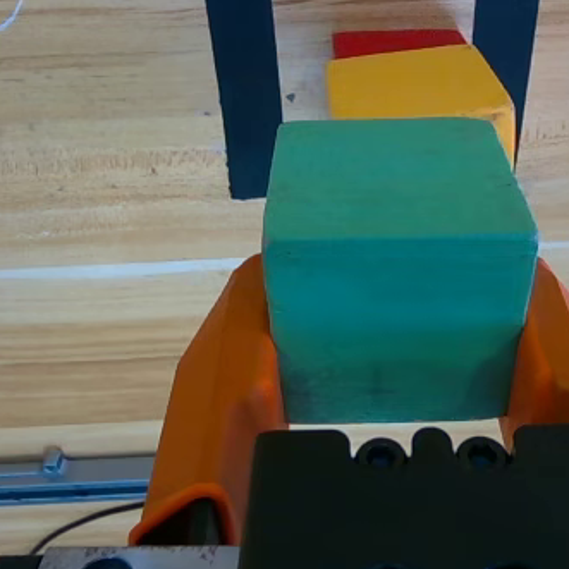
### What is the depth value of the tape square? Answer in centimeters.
The camera sees the tape square at a depth of 20.7 centimeters.

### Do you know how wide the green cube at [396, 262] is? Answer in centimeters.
The width across the green cube at [396, 262] works out to 4.0 centimeters.

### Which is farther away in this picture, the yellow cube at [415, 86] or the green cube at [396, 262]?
Between the yellow cube at [415, 86] and the green cube at [396, 262], the more distant from the lens is the yellow cube.

